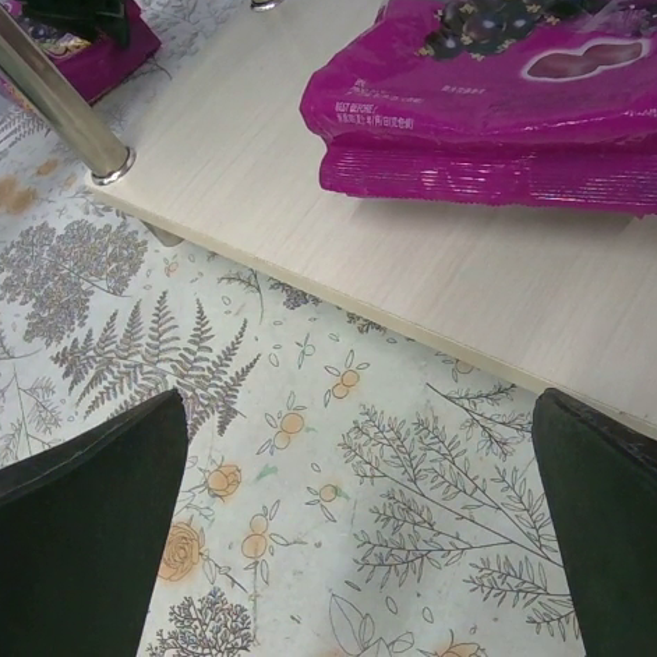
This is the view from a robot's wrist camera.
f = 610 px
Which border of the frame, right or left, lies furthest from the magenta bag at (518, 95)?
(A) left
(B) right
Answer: (A)
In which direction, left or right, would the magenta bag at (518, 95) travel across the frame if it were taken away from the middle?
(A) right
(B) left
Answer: (A)
